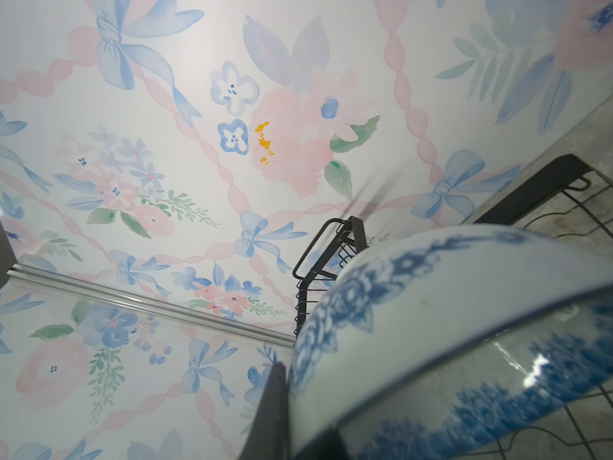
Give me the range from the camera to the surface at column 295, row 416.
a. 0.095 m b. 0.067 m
b
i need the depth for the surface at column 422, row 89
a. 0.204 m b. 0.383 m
b
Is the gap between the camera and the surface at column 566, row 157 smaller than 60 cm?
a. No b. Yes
b
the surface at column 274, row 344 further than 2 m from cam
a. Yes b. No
b
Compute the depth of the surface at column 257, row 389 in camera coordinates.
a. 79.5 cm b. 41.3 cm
a
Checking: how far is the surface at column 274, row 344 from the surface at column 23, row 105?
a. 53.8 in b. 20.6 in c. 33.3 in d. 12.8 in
c
